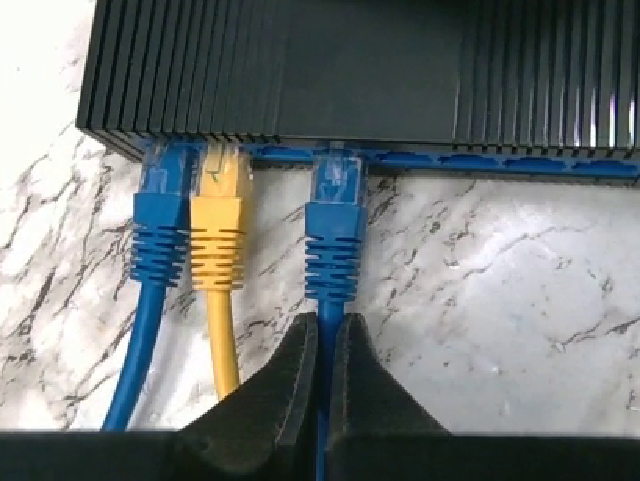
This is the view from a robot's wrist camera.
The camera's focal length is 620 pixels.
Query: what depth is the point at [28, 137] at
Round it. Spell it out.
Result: seven inches
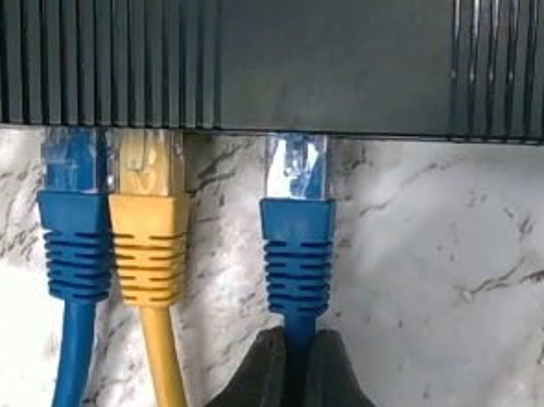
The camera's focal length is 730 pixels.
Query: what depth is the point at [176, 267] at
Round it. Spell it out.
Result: six inches
